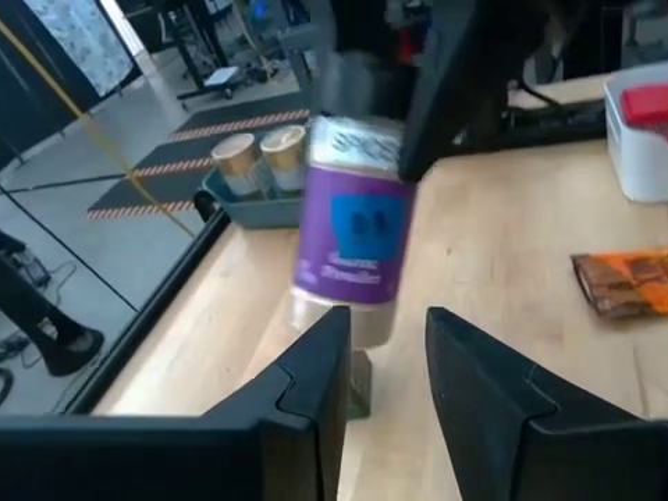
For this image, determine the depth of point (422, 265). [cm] 46.6 cm.
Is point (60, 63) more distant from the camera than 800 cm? No.
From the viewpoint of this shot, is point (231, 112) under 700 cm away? Yes.
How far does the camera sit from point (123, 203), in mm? 3053 mm.
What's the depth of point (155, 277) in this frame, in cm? 223.6 cm.
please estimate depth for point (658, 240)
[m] 0.390 m.
